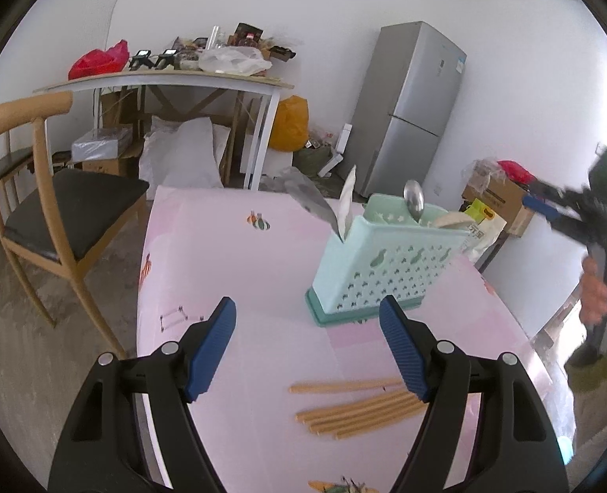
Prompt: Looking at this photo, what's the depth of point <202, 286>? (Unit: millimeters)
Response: 264

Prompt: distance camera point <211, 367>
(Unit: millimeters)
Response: 79

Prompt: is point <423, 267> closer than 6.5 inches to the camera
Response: No

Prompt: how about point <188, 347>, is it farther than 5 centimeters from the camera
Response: Yes

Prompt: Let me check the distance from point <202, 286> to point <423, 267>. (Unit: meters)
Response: 0.26

